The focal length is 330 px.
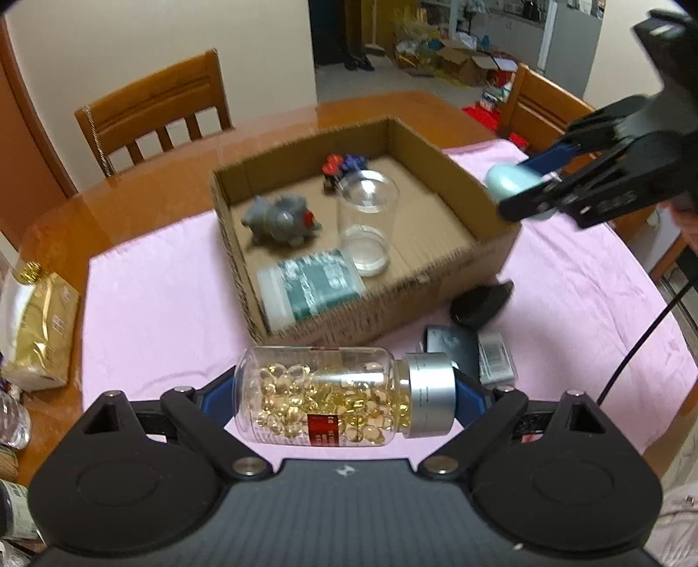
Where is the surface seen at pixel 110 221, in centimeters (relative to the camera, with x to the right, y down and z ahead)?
(-37.3, -11.4, 40.9)

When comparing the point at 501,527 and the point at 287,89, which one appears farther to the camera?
the point at 287,89

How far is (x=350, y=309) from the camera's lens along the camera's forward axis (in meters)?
0.22

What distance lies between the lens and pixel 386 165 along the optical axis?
417 mm

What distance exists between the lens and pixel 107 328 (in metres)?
0.30

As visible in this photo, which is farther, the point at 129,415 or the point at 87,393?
the point at 87,393

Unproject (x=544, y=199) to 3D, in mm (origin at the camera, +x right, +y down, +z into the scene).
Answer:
(114, -54, 156)

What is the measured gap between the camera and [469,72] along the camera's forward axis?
7.660 feet

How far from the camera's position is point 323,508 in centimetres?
4.8

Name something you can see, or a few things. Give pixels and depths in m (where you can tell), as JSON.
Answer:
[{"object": "cardboard box", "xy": [488, 266], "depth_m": 0.284}, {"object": "capsule bottle", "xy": [325, 394], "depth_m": 0.116}, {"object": "pink cloth", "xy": [148, 314], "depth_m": 0.310}, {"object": "glass tumbler", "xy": [366, 222]}]

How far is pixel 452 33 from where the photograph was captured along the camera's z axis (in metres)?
2.58

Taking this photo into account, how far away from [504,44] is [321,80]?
8.978 ft

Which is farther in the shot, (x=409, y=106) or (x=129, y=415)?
(x=409, y=106)

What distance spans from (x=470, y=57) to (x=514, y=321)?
303.8 centimetres

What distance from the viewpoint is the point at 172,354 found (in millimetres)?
284

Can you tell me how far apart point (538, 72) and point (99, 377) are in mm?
2516

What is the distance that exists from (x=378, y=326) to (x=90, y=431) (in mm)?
229

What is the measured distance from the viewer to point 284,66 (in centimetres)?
162.4
